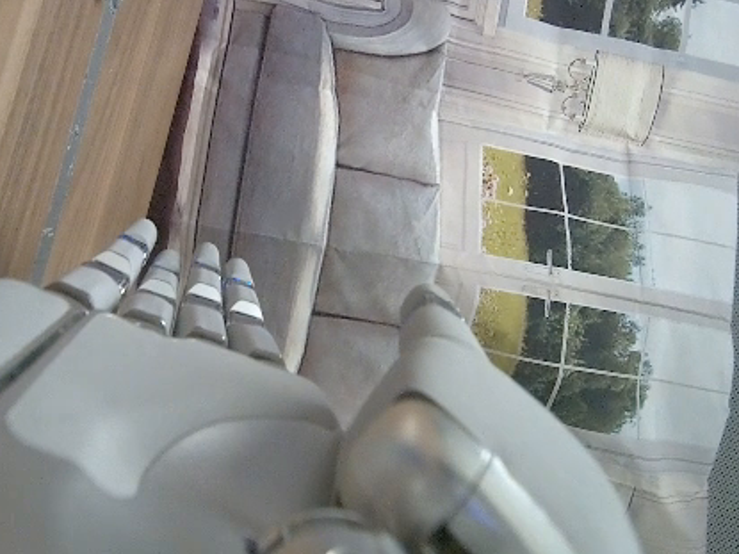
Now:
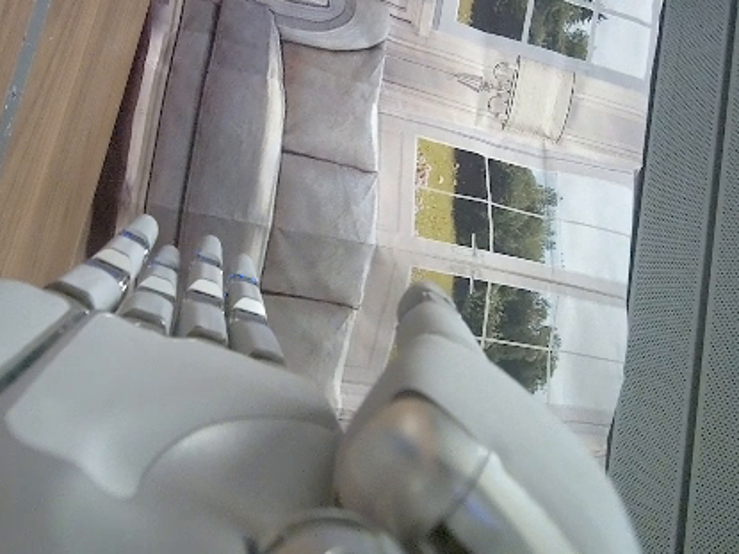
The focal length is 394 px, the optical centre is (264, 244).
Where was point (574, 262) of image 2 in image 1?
[667, 280]
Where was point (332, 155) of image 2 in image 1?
[389, 169]
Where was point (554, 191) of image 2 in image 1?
[642, 200]
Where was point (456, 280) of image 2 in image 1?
[531, 301]
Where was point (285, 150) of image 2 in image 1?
[340, 165]
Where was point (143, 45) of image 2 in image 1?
[192, 62]
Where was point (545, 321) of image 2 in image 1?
[634, 346]
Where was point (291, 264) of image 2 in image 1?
[347, 285]
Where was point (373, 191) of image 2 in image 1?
[434, 205]
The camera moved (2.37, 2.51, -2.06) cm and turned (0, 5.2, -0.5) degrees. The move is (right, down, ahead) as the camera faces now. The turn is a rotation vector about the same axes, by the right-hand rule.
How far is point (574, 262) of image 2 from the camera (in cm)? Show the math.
In image 1: (667, 280)
Lens distortion: small
Without the rotation = (667, 280) rotated by (0, -5.2, 0.5) degrees = (600, 280)
Parallax in x = 600 - 574 = 26 px
Pixels from centre = 600 - 264 = 336 px
Depth = (focal length * move right - pixels from centre * move ahead) / parallax = (394 * 2.37 - 336 * (-2.06)) / 26 = (933.78 - (-692.16)) / 26 = 1625.94 / 26 = 62.5 cm
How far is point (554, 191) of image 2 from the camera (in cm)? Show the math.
In image 1: (642, 200)
Lens distortion: small
Without the rotation = (642, 200) rotated by (0, -5.2, 0.5) degrees = (579, 206)
Parallax in x = 579 - 554 = 25 px
Pixels from centre = 579 - 264 = 315 px
Depth = (focal length * move right - pixels from centre * move ahead) / parallax = (394 * 2.37 - 315 * (-2.06)) / 25 = (933.78 - (-648.9)) / 25 = 1582.68 / 25 = 63.3 cm
